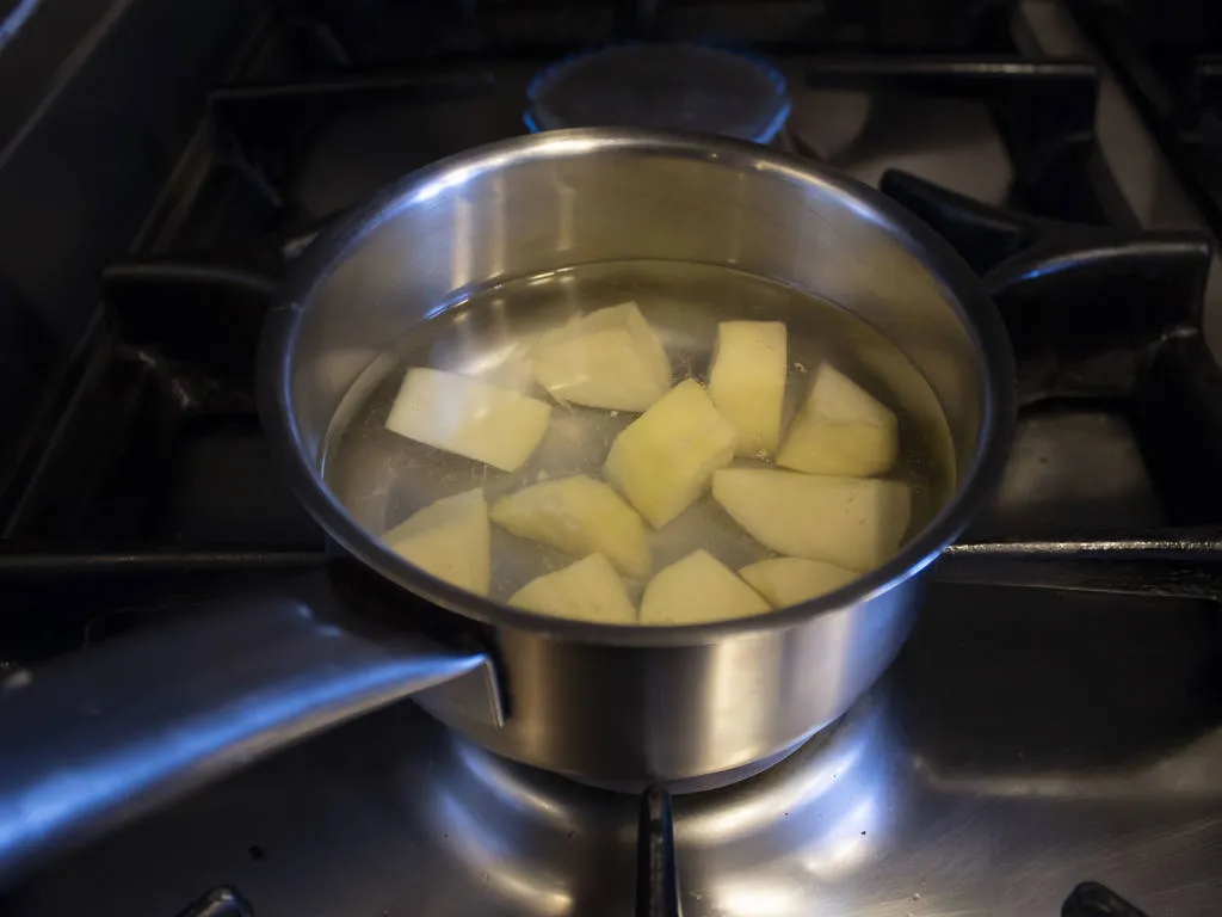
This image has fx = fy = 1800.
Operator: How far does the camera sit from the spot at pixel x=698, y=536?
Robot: The depth is 410 millimeters.
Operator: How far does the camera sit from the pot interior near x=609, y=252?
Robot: The depth is 463 millimeters.
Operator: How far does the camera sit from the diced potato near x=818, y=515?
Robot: The depth is 402 millimeters.
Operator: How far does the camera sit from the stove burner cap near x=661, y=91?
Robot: The depth is 509 millimeters.
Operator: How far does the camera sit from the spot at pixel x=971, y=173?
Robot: The depth is 516 millimeters.
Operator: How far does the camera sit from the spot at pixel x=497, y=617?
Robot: The depth is 320 millimeters.
